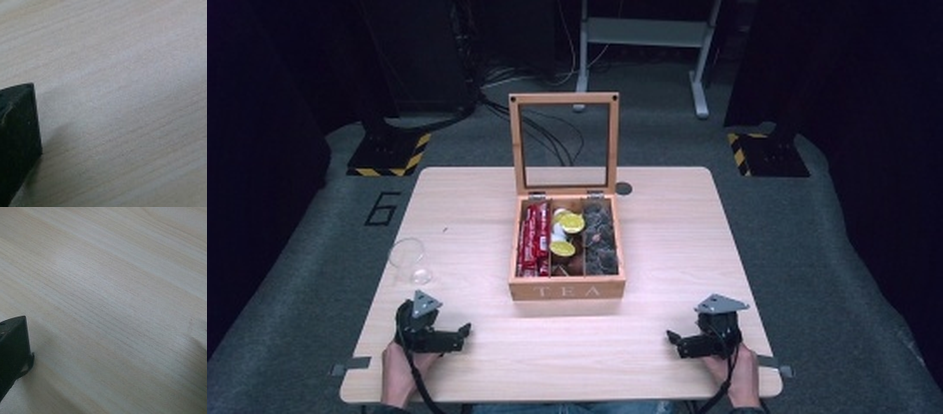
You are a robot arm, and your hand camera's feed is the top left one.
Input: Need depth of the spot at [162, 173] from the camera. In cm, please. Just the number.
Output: 9.4
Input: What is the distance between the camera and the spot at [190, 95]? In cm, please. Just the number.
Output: 10.2
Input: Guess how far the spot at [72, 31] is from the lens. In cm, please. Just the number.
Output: 12.0
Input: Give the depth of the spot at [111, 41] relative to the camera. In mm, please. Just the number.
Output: 115
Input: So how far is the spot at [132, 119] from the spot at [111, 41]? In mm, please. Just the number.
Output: 32
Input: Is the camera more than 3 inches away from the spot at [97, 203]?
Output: Yes
